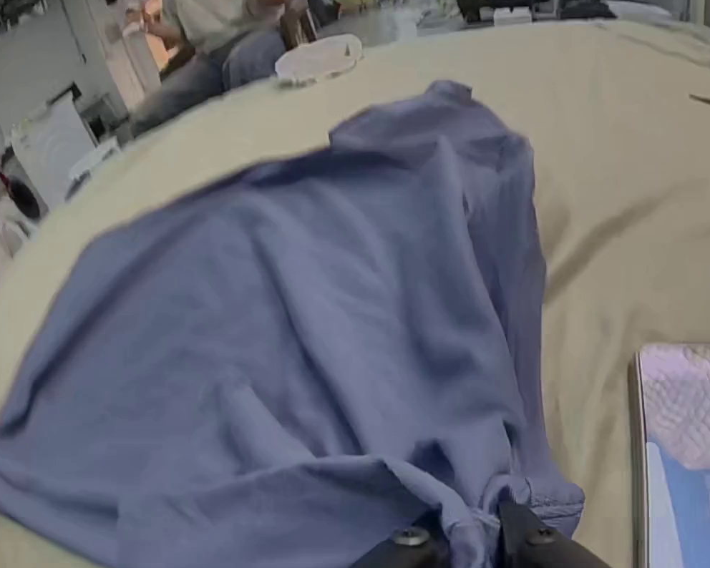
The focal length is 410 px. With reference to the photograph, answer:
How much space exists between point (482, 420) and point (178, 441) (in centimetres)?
19.0

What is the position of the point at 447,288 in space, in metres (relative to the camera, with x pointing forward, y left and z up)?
(0.221, -0.051, -0.002)

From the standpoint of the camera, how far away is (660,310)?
177 mm

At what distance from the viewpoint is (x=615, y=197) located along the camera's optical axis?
0.254 meters

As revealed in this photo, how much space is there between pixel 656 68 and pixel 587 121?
9.84 inches

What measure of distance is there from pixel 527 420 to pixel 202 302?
267 millimetres

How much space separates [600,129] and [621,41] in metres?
0.436

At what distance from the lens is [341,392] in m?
0.201

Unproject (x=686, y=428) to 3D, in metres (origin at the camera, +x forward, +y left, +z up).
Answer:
(0.127, -0.142, -0.063)

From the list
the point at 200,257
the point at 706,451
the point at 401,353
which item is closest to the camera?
the point at 706,451

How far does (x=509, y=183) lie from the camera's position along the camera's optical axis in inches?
10.18

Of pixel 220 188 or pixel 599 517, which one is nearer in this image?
pixel 599 517

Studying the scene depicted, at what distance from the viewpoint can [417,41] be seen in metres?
0.843

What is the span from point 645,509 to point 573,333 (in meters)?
0.100

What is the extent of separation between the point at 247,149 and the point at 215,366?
403mm

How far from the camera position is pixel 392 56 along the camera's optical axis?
2.521ft

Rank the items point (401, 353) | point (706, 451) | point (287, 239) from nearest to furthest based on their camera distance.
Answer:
point (706, 451) → point (401, 353) → point (287, 239)

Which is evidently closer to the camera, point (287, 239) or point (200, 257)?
point (287, 239)

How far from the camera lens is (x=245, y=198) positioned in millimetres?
429

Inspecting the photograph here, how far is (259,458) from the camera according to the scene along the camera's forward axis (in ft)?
0.636

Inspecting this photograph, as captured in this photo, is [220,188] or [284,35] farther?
[284,35]

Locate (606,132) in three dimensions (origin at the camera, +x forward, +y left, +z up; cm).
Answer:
(32.3, -22.8, 15.6)

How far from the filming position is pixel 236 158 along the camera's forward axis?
57.0 centimetres
